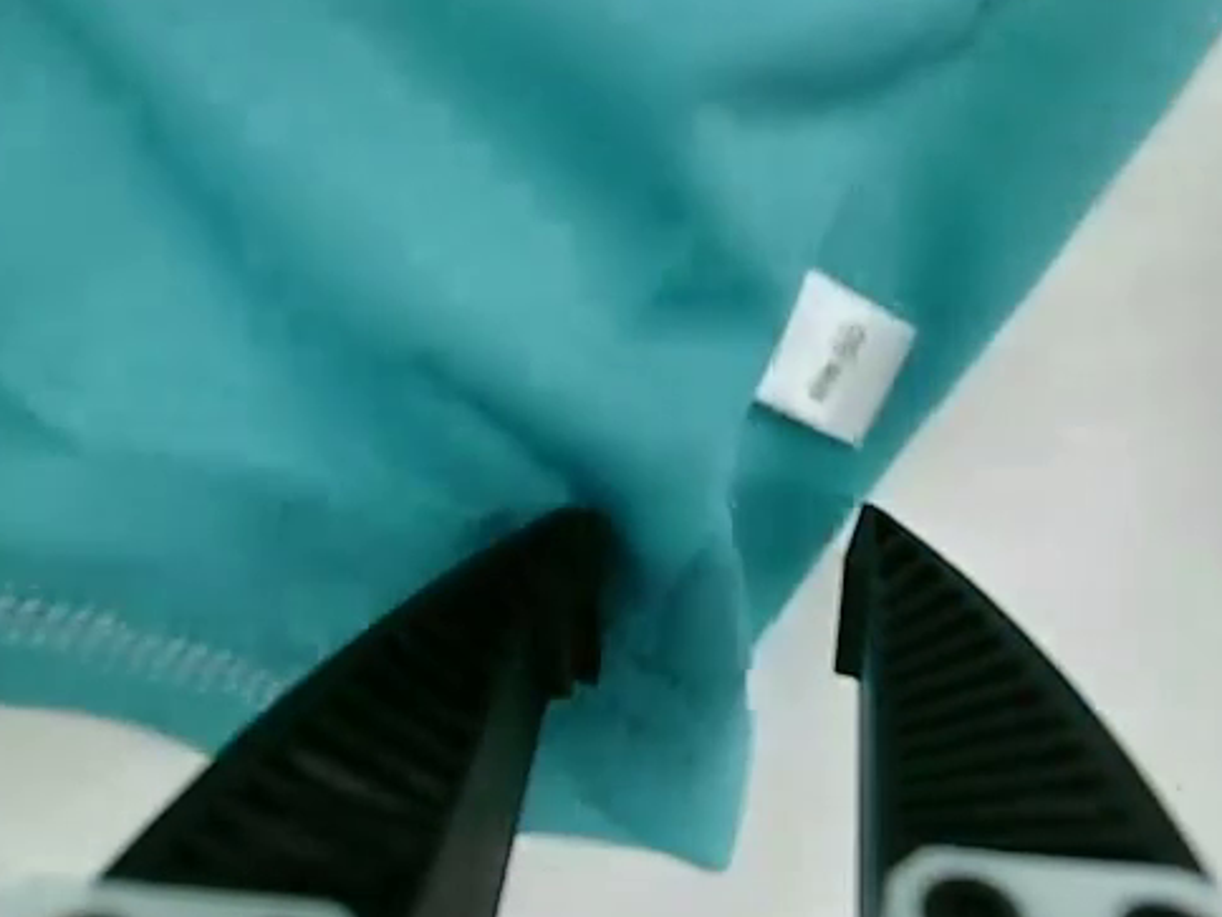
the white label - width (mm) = 14
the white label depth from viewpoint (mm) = 129
